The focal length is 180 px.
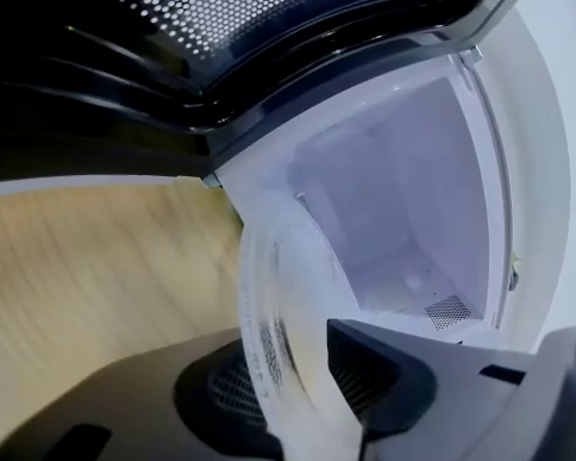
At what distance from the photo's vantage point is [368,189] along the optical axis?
1.198 feet

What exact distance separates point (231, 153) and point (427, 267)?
0.369 metres

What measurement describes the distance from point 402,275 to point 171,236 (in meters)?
0.372

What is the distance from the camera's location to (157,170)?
0.099m

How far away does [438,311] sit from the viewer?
20.0cm

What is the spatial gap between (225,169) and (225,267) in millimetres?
79

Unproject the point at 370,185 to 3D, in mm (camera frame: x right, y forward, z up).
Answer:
(178, 359, 99)

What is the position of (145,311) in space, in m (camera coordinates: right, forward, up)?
(-0.074, 0.075, -0.041)

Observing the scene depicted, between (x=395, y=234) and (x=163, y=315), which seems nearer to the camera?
(x=163, y=315)

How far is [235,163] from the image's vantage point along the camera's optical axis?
0.140 metres

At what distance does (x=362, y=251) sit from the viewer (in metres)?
0.411

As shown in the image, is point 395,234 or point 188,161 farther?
point 395,234

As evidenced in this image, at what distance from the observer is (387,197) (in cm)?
35.7

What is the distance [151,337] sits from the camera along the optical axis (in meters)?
0.071

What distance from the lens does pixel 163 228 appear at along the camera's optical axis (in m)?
0.103

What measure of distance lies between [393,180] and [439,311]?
26.6 centimetres

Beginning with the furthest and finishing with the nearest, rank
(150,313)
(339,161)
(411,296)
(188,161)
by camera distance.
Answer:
(339,161)
(411,296)
(188,161)
(150,313)

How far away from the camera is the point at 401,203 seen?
0.346 metres

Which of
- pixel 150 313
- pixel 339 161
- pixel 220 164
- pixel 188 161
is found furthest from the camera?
pixel 339 161

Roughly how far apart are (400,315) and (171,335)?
0.998ft

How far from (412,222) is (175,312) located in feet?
1.404

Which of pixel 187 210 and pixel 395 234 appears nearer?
pixel 187 210

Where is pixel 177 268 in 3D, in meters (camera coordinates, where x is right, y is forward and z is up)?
(-0.069, 0.102, -0.023)
